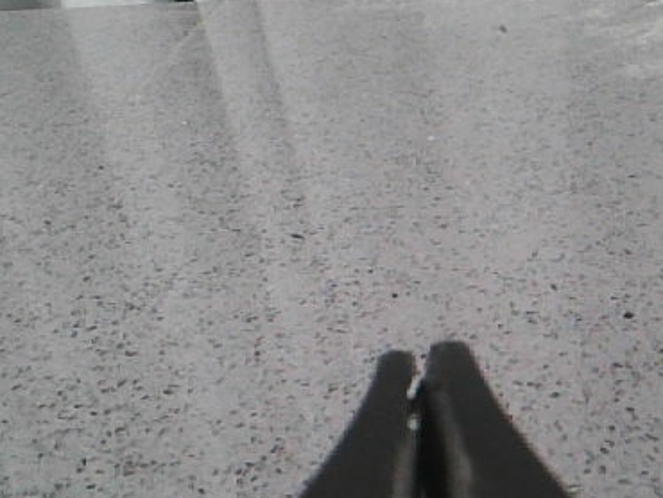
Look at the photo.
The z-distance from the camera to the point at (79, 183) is 40 centimetres.
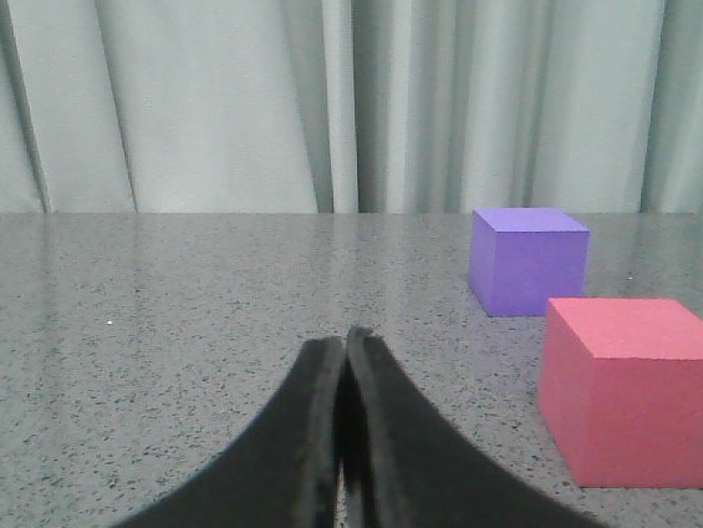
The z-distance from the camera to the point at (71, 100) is 61 centimetres.
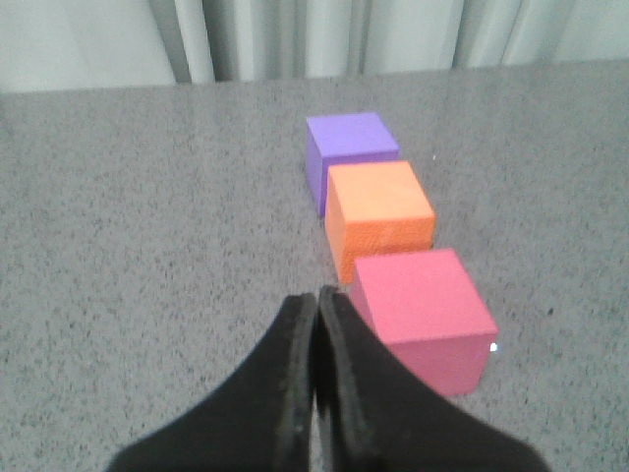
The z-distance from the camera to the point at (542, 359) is 29 centimetres.
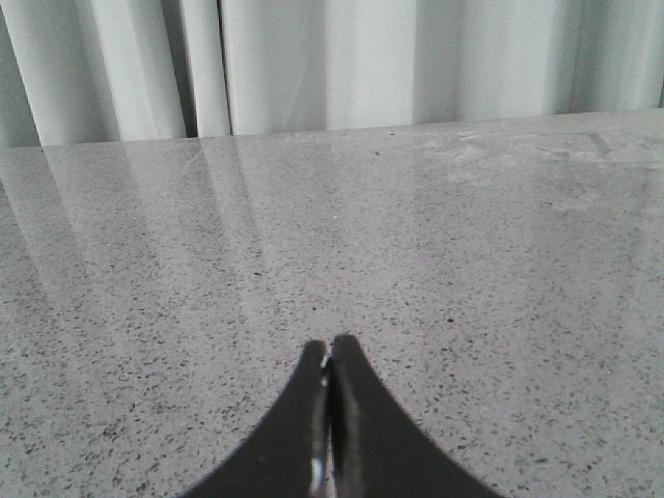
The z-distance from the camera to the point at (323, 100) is 65 centimetres.
